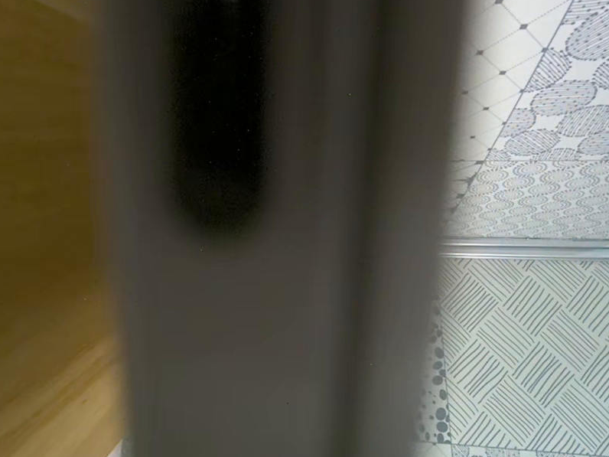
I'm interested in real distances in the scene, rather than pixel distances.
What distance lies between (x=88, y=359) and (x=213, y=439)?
13.6cm

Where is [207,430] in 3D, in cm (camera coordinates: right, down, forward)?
(-0.8, 1.5, 4.4)

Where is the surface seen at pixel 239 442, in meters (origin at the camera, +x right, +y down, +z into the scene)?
(-0.006, 0.017, 0.045)

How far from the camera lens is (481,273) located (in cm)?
108.1

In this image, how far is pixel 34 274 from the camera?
0.13 meters

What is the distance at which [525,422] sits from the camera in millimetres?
999

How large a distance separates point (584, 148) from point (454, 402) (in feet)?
1.73

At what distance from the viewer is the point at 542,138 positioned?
0.65m

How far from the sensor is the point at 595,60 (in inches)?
19.61

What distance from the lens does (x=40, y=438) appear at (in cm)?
13.9

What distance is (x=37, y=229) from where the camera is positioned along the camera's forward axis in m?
0.13

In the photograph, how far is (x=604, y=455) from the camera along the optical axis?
976 mm

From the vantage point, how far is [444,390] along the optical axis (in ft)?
3.37

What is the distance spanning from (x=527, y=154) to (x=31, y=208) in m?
0.67

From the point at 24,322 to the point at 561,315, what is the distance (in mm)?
1074

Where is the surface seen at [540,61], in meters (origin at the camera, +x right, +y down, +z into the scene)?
(0.222, -0.152, 0.502)
